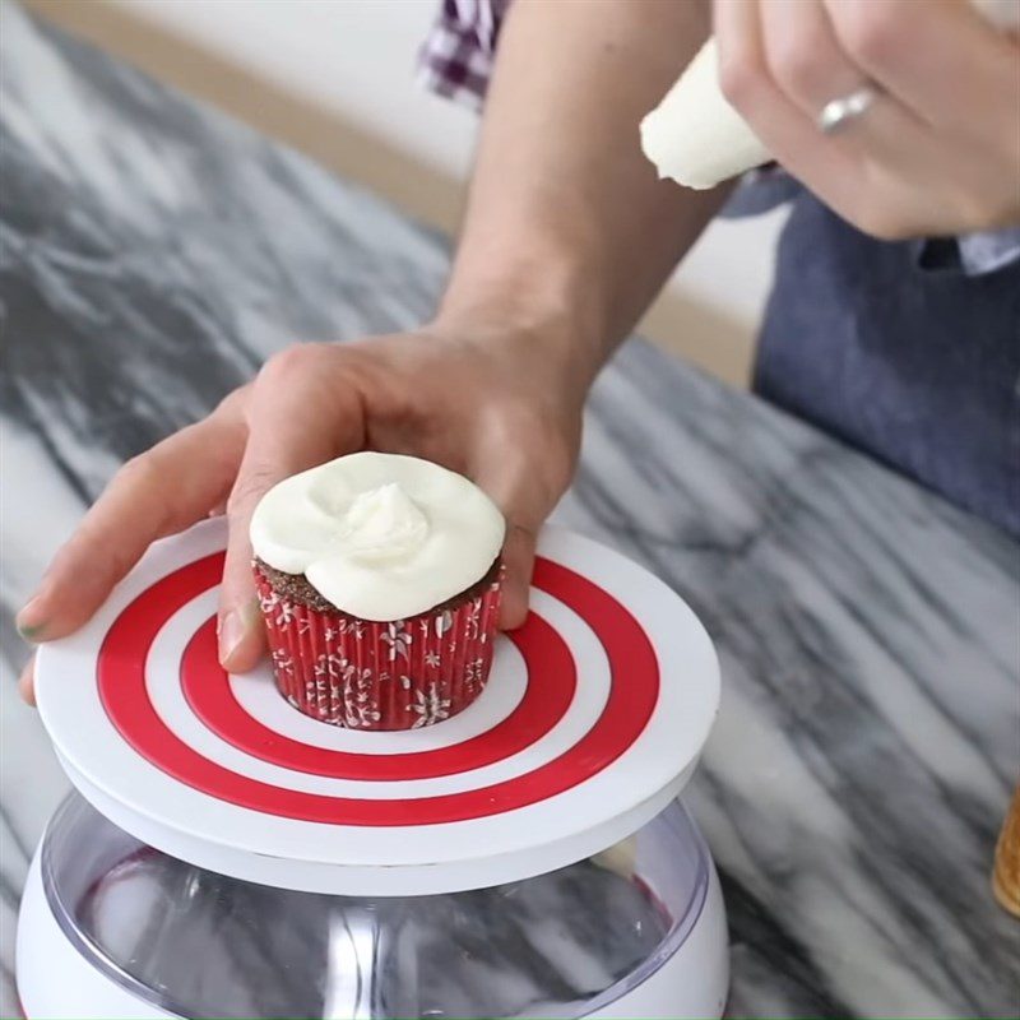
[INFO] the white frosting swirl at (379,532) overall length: 2.7 inches
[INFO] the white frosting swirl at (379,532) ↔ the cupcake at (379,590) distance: 0.7 inches
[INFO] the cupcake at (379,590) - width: 3.0 inches
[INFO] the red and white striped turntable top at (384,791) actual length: 6.9 inches
